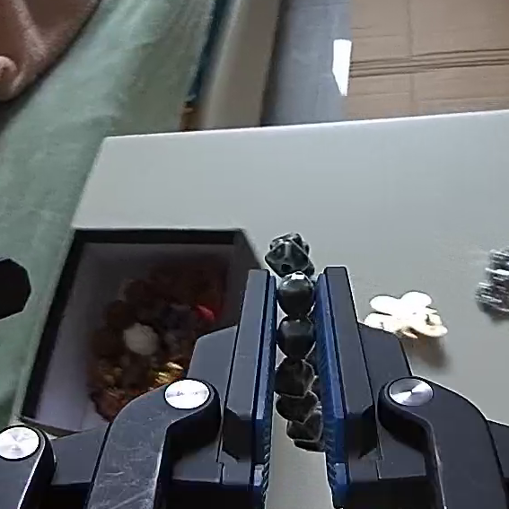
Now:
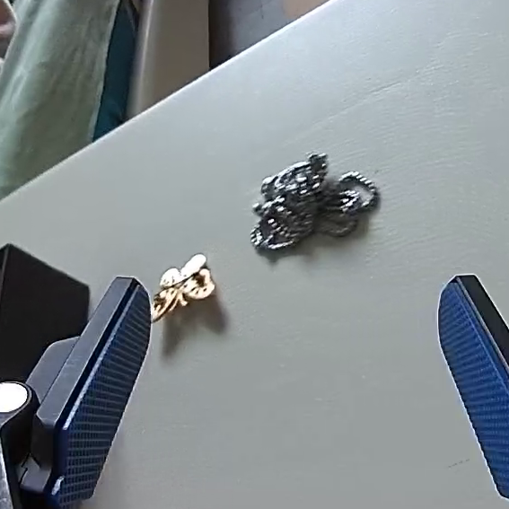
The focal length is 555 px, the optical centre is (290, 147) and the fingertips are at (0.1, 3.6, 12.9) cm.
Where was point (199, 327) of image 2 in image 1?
[414, 357]
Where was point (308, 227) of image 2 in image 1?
out of view
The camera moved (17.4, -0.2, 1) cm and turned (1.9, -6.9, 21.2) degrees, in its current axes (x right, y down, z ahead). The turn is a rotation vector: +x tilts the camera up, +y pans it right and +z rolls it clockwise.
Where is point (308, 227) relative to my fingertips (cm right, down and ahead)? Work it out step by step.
Same point in image 1: out of view, so can't triangulate
Depth by eye ≈ 23.4 cm
Right of the camera = (x − centre x) × depth / focal length = (308 − 290) × 23.4 / 555 = 0.8 cm
Down from the camera = (y − centre y) × depth / focal length = (227 − 147) × 23.4 / 555 = 3.4 cm
Offset = (right, down, depth) − fingertips = (0.8, 3.4, 23.4) − (0.1, 3.6, 12.9) = (0.7, -0.2, 10.5) cm
Between the fingers? no
